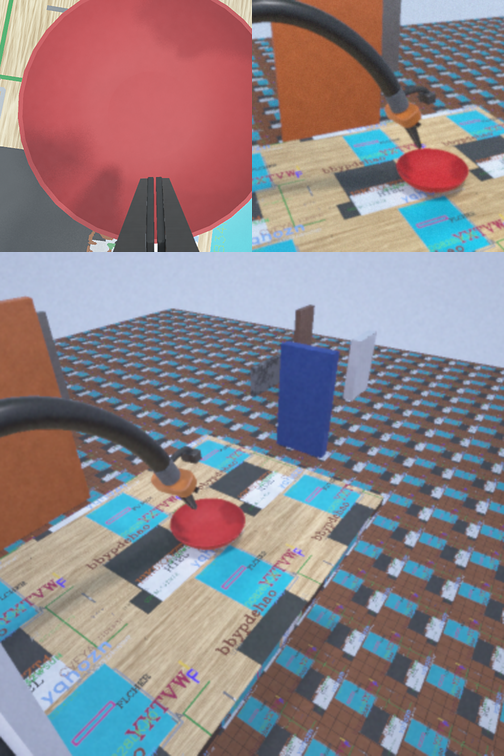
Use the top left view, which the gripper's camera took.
How far does the bowl @ (x=150, y=110) sit from the spot at pixel (x=128, y=102) in cm? Just the number.
=> 2.0
If you measured straight from the spot at pixel (x=215, y=12) to the spot at pixel (x=178, y=27) with a ruler, what would you get in cm? Just the number.
=> 3.2
Which is nearer to us in this shot, the spot at pixel (x=215, y=12) or the spot at pixel (x=128, y=102)?
=> spot at pixel (x=215, y=12)
